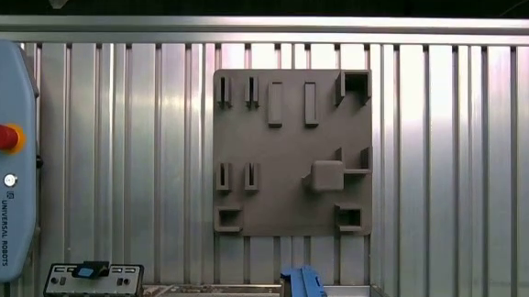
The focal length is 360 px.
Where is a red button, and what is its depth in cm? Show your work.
Location: (5, 135)
Edges: (5, 126), (5, 149)
Size in pixels = 149 - 126 = 23 px
True size ≈ 2.7 cm
Distance from the camera = focal length × true size / size in pixels = 360 × 2.7 / 23 = 42.3 cm
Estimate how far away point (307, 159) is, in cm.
47.1
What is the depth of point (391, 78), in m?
0.483
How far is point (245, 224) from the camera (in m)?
0.469
